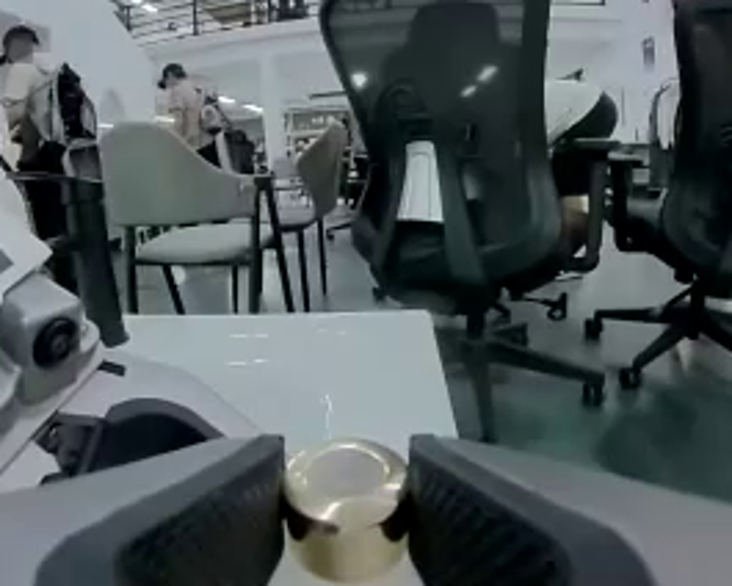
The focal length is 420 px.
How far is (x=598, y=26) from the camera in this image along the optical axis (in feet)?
13.09

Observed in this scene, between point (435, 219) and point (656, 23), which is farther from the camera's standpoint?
point (656, 23)

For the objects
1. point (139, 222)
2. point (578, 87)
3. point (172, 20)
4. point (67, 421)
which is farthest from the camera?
point (172, 20)

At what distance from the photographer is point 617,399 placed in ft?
3.27

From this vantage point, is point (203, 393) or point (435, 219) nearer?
point (203, 393)

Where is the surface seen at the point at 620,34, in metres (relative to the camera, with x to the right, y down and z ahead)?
(3.032, -2.921, 3.906)

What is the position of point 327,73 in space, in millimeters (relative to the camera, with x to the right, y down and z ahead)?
(-458, -2667, 4614)

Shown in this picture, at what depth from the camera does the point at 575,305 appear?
5.140 ft

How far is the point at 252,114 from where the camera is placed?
4.94 m

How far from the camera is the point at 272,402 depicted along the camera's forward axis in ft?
1.04

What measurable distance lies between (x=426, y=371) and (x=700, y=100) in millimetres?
890

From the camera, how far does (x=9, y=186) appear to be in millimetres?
1068

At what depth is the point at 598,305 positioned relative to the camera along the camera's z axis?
5.112ft

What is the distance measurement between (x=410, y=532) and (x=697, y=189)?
1.06m

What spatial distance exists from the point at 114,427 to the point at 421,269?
69.7 centimetres

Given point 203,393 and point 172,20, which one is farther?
point 172,20

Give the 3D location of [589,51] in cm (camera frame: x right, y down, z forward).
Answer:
(275.8, -284.1, 420.8)

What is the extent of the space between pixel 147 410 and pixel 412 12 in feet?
2.52

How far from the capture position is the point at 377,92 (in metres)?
0.78

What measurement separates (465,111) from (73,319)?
0.73m

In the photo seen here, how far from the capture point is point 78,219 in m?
0.35

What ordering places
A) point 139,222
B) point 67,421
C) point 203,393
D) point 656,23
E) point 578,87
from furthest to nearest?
point 656,23 → point 578,87 → point 139,222 → point 203,393 → point 67,421

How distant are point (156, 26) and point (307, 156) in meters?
5.04
